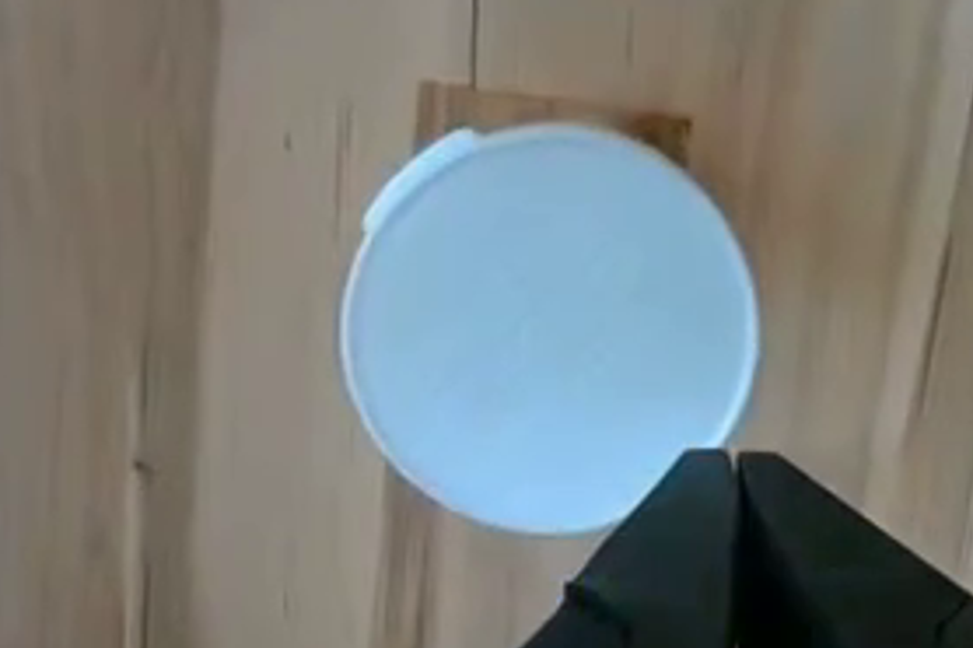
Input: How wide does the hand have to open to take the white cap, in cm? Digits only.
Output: 4.5
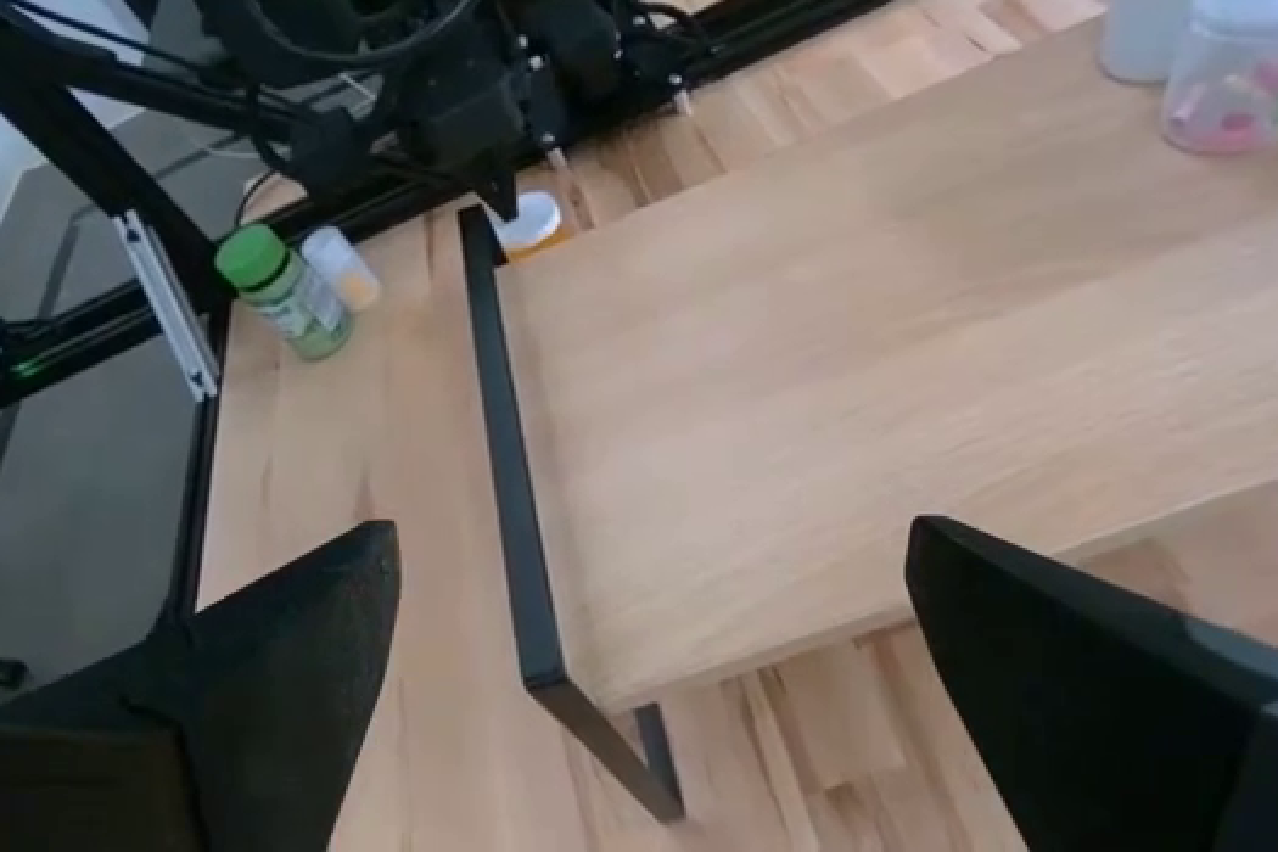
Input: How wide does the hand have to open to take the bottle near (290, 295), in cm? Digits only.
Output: 4.8
